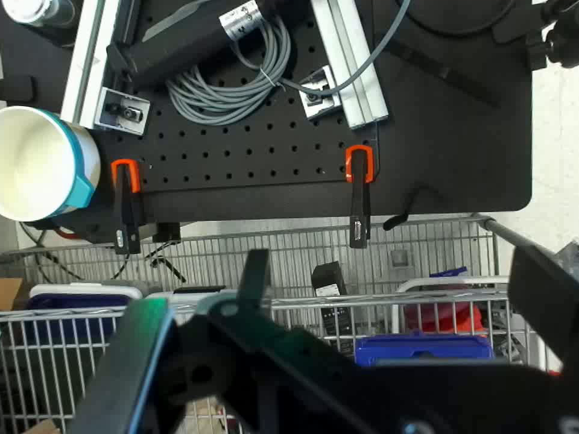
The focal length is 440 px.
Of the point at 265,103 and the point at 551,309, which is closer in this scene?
the point at 551,309

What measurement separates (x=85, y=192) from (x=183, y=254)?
0.819 m

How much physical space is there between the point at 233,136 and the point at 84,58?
186 mm

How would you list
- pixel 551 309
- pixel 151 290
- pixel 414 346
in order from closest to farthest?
pixel 551 309 < pixel 414 346 < pixel 151 290

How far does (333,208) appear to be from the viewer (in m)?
0.502

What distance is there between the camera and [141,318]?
4.09 inches

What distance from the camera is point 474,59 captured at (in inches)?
17.88

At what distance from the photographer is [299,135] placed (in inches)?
19.26

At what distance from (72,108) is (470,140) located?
0.445m

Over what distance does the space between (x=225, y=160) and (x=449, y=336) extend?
30.8cm

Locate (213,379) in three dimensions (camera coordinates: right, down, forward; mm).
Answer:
(-20, 43, 117)

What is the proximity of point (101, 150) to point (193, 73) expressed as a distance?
0.149 m

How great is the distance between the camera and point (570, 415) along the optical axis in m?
0.068

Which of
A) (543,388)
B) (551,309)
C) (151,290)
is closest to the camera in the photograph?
(543,388)

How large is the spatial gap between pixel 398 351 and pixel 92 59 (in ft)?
1.510

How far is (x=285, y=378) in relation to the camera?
91mm

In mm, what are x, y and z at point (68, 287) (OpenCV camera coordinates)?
(-533, 172, 1102)

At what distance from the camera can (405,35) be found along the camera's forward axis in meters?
0.467

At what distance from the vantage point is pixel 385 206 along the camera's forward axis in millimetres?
489

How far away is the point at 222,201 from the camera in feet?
1.726

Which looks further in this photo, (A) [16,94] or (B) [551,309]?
(A) [16,94]

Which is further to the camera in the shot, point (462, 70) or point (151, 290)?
point (151, 290)

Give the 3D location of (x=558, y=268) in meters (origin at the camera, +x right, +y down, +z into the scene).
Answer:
(0.085, 0.016, 0.136)
